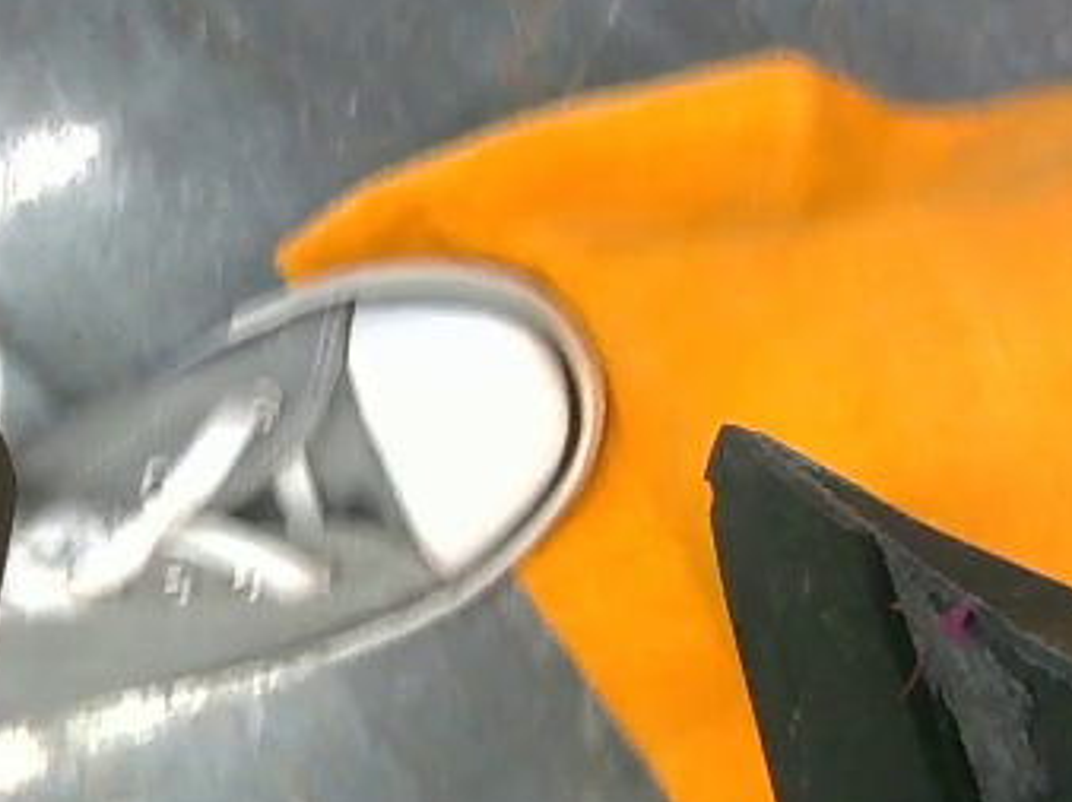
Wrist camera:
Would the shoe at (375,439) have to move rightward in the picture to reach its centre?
yes
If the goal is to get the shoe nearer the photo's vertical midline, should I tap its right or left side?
left
